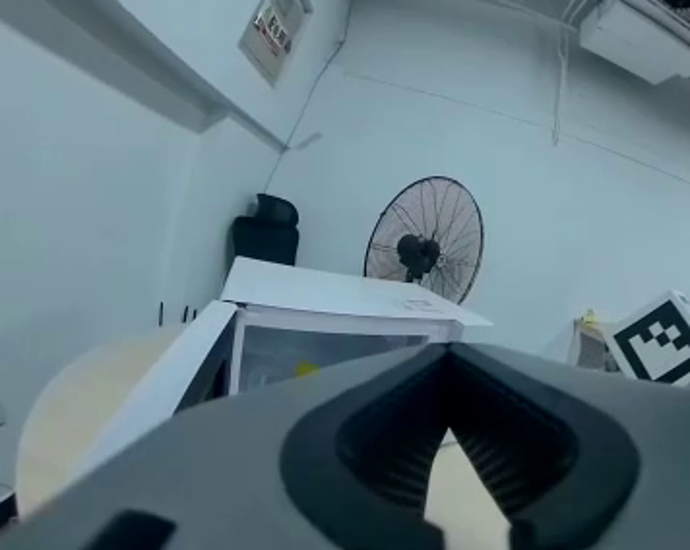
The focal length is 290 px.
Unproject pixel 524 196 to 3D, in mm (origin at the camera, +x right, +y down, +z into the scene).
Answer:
(1206, -507, 1683)

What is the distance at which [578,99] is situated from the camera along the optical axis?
145.7 centimetres

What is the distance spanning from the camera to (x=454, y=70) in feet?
5.29

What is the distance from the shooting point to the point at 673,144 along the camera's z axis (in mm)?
1311

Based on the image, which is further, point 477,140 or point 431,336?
point 477,140

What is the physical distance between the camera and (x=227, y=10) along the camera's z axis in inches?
32.14

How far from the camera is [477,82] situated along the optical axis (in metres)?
1.60

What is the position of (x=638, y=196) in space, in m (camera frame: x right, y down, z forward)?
(2.279, -0.514, 1.493)

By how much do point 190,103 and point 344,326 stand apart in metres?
1.19

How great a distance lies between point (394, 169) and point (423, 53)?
2.970 feet

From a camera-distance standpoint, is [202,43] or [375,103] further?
[375,103]

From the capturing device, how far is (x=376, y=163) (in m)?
1.82

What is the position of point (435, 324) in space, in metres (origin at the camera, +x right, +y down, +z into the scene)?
(0.144, 0.086, 0.477)

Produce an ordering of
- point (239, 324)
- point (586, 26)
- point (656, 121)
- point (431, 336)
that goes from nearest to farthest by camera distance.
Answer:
point (239, 324)
point (431, 336)
point (586, 26)
point (656, 121)

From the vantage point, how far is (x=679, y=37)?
0.66 metres

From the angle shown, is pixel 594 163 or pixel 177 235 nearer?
pixel 177 235

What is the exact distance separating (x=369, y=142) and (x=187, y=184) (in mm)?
1125

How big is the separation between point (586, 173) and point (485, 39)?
130.5cm

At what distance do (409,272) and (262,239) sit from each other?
0.81 m

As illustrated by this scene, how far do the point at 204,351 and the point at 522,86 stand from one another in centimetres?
233.0

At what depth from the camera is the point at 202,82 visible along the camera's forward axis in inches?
37.11

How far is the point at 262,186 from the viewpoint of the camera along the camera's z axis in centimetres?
173.9

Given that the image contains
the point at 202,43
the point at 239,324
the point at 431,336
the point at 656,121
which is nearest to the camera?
the point at 239,324
